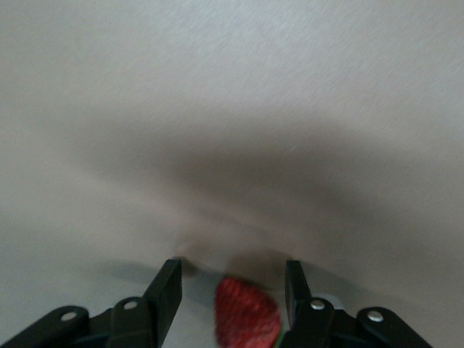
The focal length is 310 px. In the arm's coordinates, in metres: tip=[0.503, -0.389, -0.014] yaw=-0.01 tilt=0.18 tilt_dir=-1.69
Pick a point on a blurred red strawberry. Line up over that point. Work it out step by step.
Blurred red strawberry: pixel (246, 316)
Going straight down, the gripper lands at: (232, 276)
Offset right in the picture ~ 0.008 m
Offset up in the picture ~ -0.004 m
Picture right, in the arm's axes = (cos(yaw), sin(yaw)) = (cos(-0.01), sin(-0.01)) = (1.000, -0.010)
Picture up, in the arm's axes = (-sin(yaw), cos(yaw)) = (0.010, 1.000)
Move = offset right * picture right + offset up * picture up = 0.008 * (1.000, -0.010) + (-0.004) * (0.010, 1.000) = (0.008, -0.004) m
Goal = tip + move = (0.503, -0.389) + (0.008, -0.004) = (0.511, -0.393) m
Distance to move = sqrt(0.008**2 + (-0.004)**2) = 0.009 m
Lined up before the move (within 0.02 m)? 0.009 < 0.02, so yes
